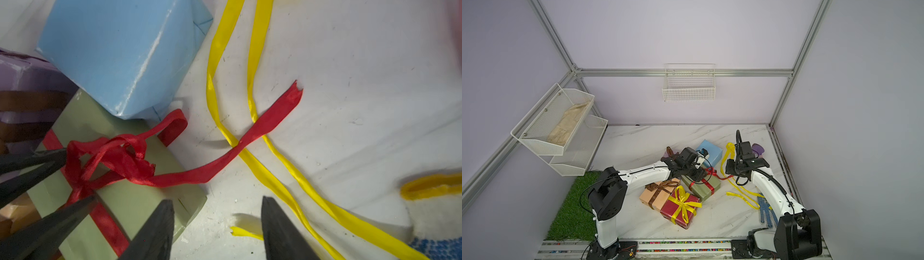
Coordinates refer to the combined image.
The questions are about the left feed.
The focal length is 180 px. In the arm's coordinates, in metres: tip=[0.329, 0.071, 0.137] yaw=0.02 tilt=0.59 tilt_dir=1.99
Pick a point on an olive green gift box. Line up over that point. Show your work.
Olive green gift box: pixel (132, 199)
Spot straight below the gripper: (241, 159)
Gap right in the picture ≈ -0.096 m
Gap up in the picture ≈ -0.028 m
Picture right, in the arm's axes = (cos(yaw), sin(yaw)) = (cos(0.02), sin(0.02)) = (1.000, 0.020)
Picture up, in the arm's axes = (-sin(yaw), cos(yaw)) = (-0.020, 1.000)
Move = gap right * picture right + gap up * picture up = -0.096 * (1.000, 0.020) + (-0.028) * (-0.020, 1.000) = (-0.095, -0.030) m
New position = tip + move = (0.329, 0.071) + (-0.095, -0.030) = (0.234, 0.041) m
Length of the move = sqrt((-0.095)^2 + (-0.030)^2) = 0.100 m
Lined up already (within 0.02 m)? 0.100 >= 0.02, so no
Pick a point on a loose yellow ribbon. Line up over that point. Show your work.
Loose yellow ribbon: pixel (256, 46)
Spot straight below the gripper: (241, 159)
Gap right in the picture ≈ 0.016 m
Gap up in the picture ≈ 0.121 m
Picture right, in the arm's axes = (cos(yaw), sin(yaw)) = (cos(0.02), sin(0.02)) = (1.000, 0.020)
Picture up, in the arm's axes = (-sin(yaw), cos(yaw)) = (-0.020, 1.000)
Move = gap right * picture right + gap up * picture up = 0.016 * (1.000, 0.020) + 0.121 * (-0.020, 1.000) = (0.014, 0.121) m
New position = tip + move = (0.329, 0.071) + (0.014, 0.121) = (0.343, 0.192) m
Length of the move = sqrt(0.014^2 + 0.121^2) = 0.122 m
Lined up already (within 0.02 m)? 0.122 >= 0.02, so no
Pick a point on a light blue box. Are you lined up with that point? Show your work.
Light blue box: pixel (125, 28)
Spot straight below the gripper: (241, 159)
Gap right in the picture ≈ -0.096 m
Gap up in the picture ≈ 0.119 m
Picture right, in the arm's axes = (cos(yaw), sin(yaw)) = (cos(0.02), sin(0.02)) = (1.000, 0.020)
Picture up, in the arm's axes = (-sin(yaw), cos(yaw)) = (-0.020, 1.000)
Move = gap right * picture right + gap up * picture up = -0.096 * (1.000, 0.020) + 0.119 * (-0.020, 1.000) = (-0.098, 0.117) m
New position = tip + move = (0.329, 0.071) + (-0.098, 0.117) = (0.231, 0.188) m
Length of the move = sqrt((-0.098)^2 + 0.117^2) = 0.153 m
Lined up (within 0.02 m)? 0.153 >= 0.02, so no
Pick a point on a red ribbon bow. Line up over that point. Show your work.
Red ribbon bow: pixel (132, 159)
Spot straight below the gripper: (241, 159)
Gap right in the picture ≈ -0.089 m
Gap up in the picture ≈ 0.009 m
Picture right, in the arm's axes = (cos(yaw), sin(yaw)) = (cos(0.02), sin(0.02)) = (1.000, 0.020)
Picture up, in the arm's axes = (-sin(yaw), cos(yaw)) = (-0.020, 1.000)
Move = gap right * picture right + gap up * picture up = -0.089 * (1.000, 0.020) + 0.009 * (-0.020, 1.000) = (-0.089, 0.007) m
New position = tip + move = (0.329, 0.071) + (-0.089, 0.007) = (0.240, 0.078) m
Length of the move = sqrt((-0.089)^2 + 0.007^2) = 0.089 m
Lined up already (within 0.02 m)? 0.089 >= 0.02, so no
